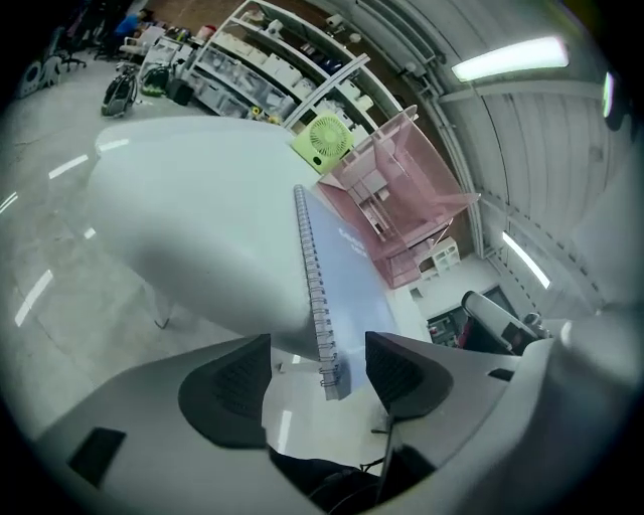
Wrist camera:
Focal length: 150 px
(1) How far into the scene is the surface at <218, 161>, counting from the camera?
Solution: Approximately 12.6 cm.
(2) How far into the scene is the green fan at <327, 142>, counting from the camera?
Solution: Approximately 36.4 cm.
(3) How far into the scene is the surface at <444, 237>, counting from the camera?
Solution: Approximately 307.2 cm.
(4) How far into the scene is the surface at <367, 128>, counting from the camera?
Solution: Approximately 170.6 cm.
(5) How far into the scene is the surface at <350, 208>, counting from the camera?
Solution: Approximately 34.0 cm.
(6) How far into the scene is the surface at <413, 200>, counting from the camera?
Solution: Approximately 28.4 cm.
